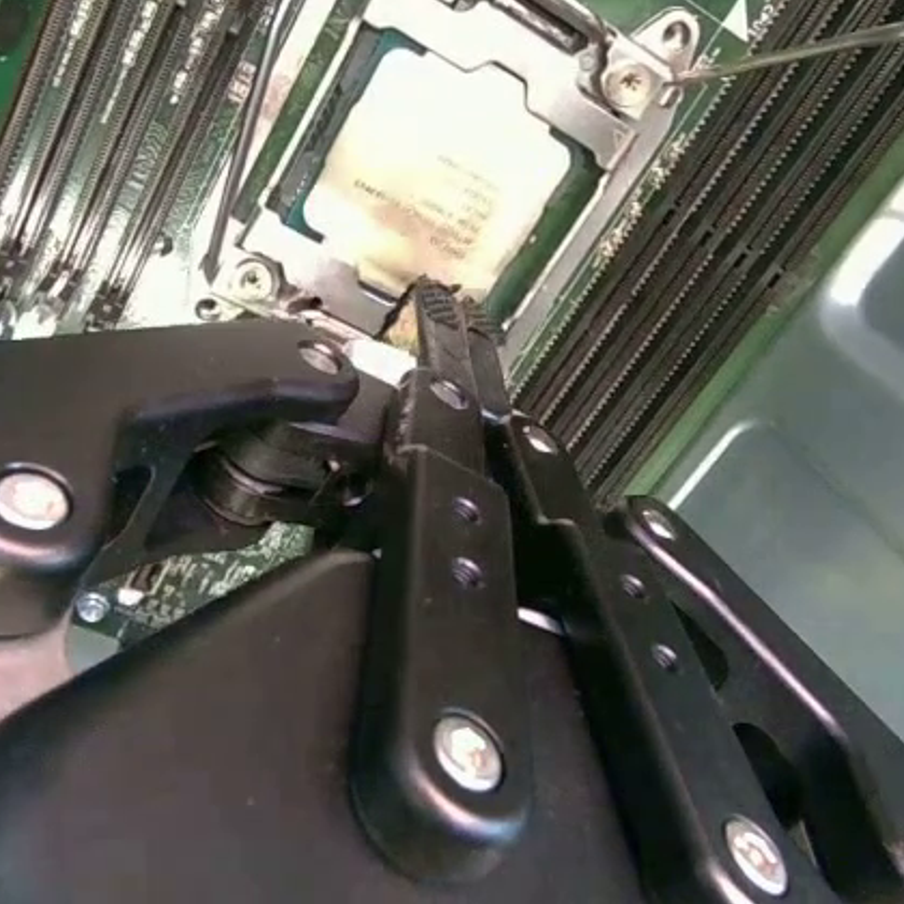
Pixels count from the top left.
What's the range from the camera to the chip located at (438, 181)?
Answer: 6.6 inches.
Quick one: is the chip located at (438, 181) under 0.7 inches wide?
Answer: No.
